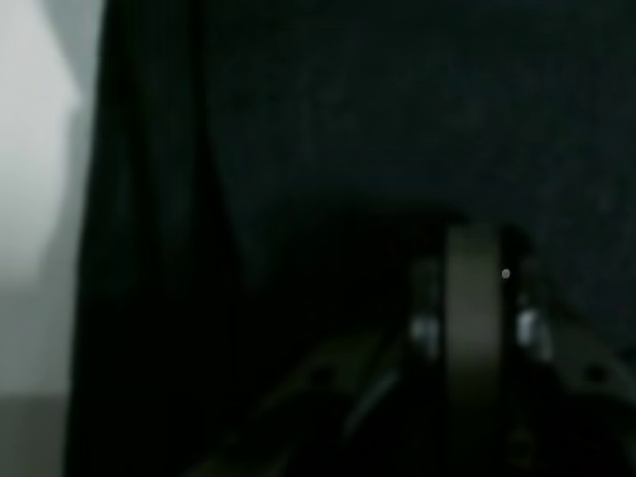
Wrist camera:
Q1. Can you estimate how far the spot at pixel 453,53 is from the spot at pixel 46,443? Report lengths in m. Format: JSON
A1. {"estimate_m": 0.106}

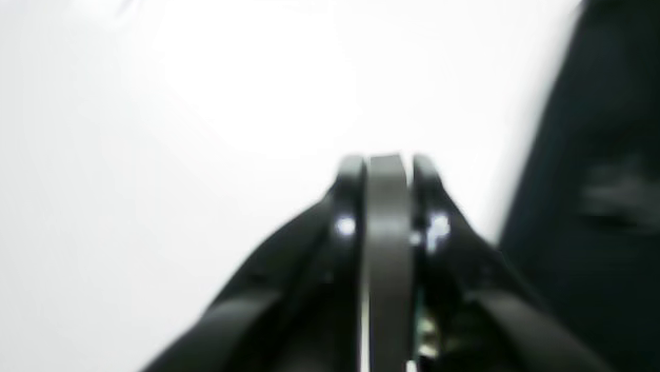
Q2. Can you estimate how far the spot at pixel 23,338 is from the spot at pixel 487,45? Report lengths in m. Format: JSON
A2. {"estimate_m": 0.406}

